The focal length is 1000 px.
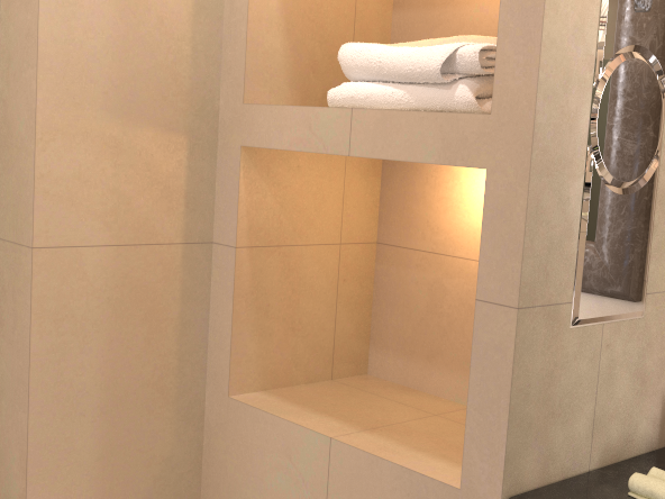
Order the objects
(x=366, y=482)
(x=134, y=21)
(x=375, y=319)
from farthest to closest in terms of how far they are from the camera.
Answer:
(x=375, y=319), (x=134, y=21), (x=366, y=482)

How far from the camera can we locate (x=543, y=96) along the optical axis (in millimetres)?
1389

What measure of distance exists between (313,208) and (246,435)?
0.47 metres

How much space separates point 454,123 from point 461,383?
685mm

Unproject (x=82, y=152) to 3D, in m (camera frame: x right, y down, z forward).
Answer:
(-0.44, -0.17, 1.77)

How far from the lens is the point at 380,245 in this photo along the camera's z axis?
216 cm

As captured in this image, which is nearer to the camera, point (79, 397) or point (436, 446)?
point (436, 446)

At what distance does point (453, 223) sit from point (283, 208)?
0.34 meters

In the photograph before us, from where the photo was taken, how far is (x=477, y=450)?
1.48m

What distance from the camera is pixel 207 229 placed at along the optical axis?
1964 millimetres

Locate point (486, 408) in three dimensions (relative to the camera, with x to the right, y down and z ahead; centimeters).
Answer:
(23, 24, 146)

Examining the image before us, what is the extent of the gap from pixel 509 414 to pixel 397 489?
278mm

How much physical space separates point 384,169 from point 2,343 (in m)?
0.85

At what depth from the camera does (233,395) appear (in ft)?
6.44

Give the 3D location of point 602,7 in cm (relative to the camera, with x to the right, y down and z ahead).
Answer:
(40, -36, 145)

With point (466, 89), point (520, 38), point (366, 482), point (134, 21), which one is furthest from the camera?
point (134, 21)

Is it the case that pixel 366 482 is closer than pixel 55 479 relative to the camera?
Yes

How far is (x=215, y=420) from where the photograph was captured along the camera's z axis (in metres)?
1.99

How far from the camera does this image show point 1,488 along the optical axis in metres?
1.86

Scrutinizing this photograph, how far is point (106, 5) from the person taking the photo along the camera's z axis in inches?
69.5

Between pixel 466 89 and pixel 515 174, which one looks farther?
pixel 466 89

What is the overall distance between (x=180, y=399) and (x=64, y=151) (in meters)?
0.54

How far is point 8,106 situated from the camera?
178 centimetres
